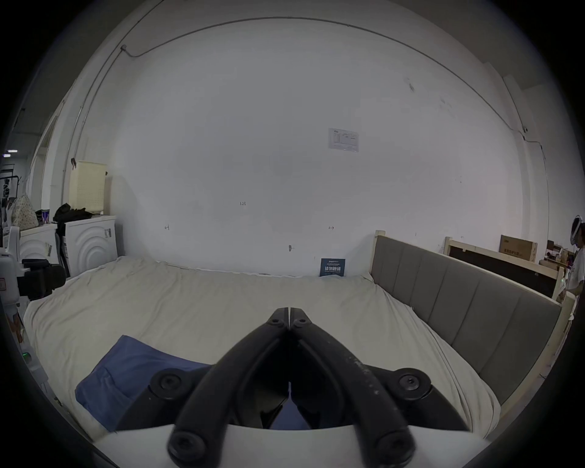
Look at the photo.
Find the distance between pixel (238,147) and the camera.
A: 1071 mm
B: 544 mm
A
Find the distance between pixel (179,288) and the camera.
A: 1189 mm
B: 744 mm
B
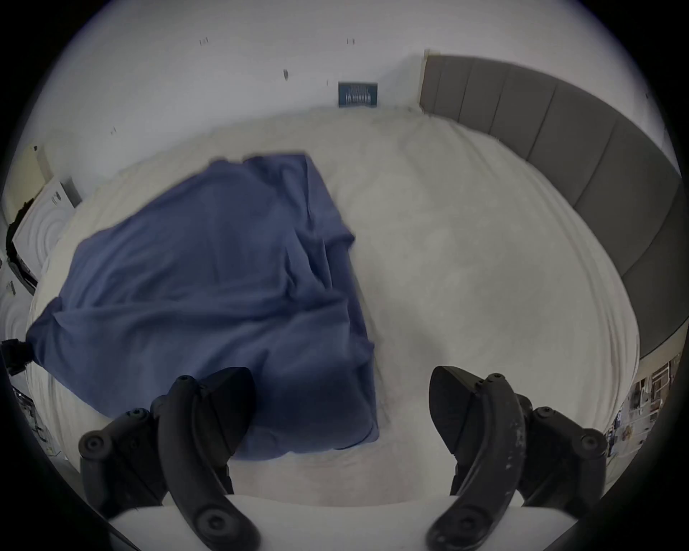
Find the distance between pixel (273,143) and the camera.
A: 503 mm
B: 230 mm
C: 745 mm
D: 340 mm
D
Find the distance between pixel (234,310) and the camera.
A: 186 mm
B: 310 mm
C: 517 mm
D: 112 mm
A
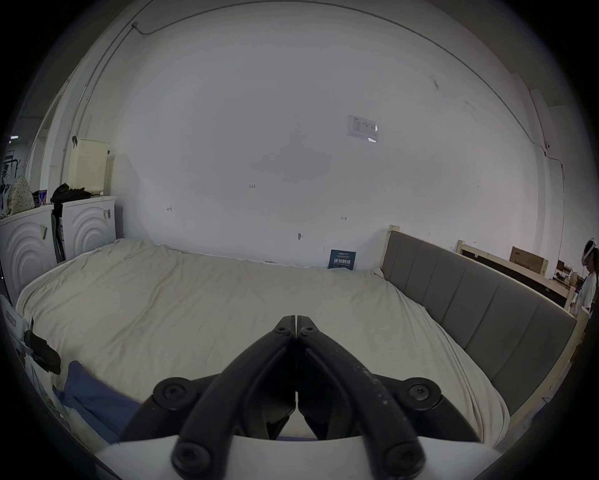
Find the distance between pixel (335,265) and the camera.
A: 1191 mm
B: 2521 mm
A
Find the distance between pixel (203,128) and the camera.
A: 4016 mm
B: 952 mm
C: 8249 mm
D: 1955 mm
B
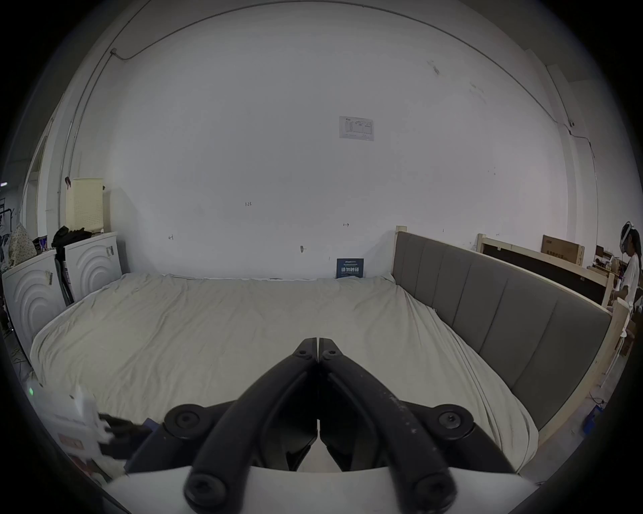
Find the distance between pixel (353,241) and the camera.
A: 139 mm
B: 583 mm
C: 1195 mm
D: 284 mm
C
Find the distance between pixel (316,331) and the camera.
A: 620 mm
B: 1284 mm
A
